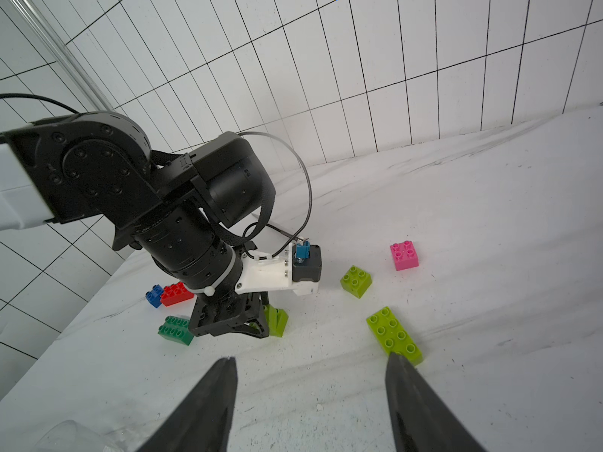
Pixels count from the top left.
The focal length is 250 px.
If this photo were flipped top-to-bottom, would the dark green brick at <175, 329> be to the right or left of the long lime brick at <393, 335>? left
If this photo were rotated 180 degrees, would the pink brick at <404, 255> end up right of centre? no
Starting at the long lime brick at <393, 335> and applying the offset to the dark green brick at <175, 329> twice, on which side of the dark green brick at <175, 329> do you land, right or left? left
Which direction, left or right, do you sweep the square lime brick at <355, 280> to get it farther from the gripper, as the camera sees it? right
